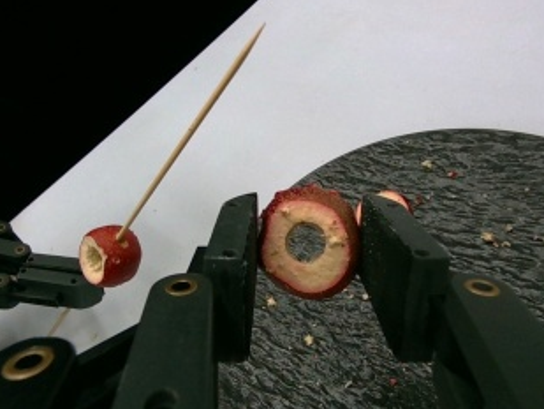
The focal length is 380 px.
what depth is the plate near (507,224) at
Answer: 17.0 cm
what depth is the point at (264,66) at
Answer: 39.7 cm
what depth is the point at (372,367) at
Answer: 16.3 cm
what depth is the point at (111,286) at
Answer: 19.2 cm
what depth is the point at (222,240) at
Answer: 8.2 cm
what depth is the point at (148,140) at
Answer: 41.3 cm
Pick the nearer of the point at (323,305) and the point at (462,34).
Answer: the point at (323,305)
So how far is the point at (222,240) from the plate near (507,224)?
Answer: 14.7 cm
